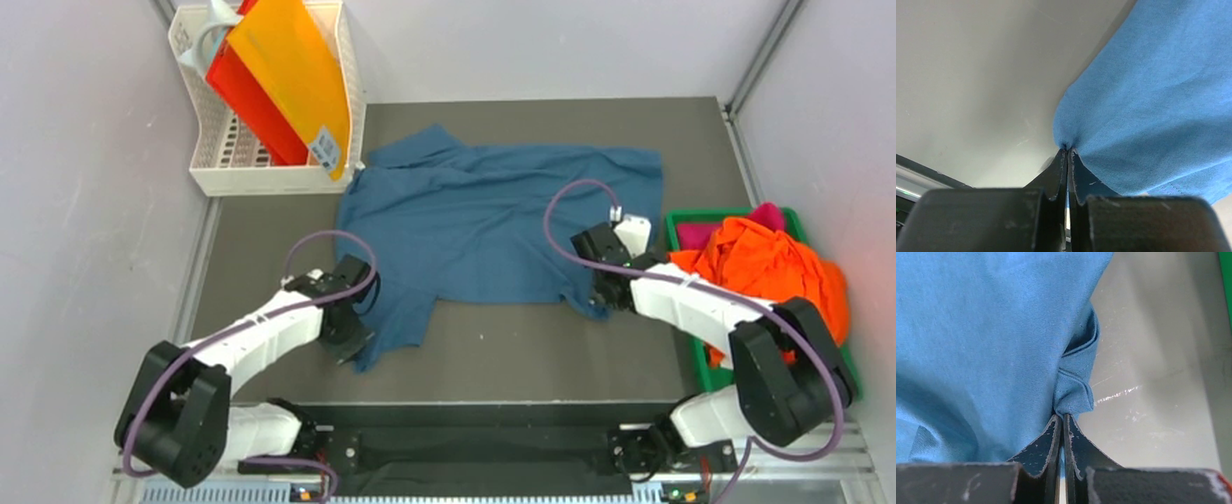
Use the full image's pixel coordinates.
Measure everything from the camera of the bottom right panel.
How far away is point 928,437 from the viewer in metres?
0.150

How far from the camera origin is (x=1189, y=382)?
0.560 feet

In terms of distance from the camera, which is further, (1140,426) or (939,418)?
(1140,426)

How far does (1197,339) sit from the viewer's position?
165mm

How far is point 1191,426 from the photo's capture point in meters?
0.178

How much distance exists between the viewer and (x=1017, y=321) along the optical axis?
150 millimetres

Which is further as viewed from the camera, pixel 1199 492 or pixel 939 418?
pixel 939 418

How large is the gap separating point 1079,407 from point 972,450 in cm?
7.8

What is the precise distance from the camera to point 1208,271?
0.156 m

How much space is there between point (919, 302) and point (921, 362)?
3.6cm

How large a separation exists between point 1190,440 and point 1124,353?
0.291ft

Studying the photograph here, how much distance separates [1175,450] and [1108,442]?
0.055m

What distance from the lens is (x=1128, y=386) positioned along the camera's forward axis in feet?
0.548

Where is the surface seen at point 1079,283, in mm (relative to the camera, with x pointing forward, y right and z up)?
(145, 9, 58)

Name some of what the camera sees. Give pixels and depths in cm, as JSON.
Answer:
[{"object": "blue t-shirt", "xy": [984, 336], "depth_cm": 15.1}]

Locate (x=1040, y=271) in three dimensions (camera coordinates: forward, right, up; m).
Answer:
(0.143, -0.014, 0.064)

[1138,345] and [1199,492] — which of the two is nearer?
[1199,492]

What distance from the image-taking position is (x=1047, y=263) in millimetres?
142
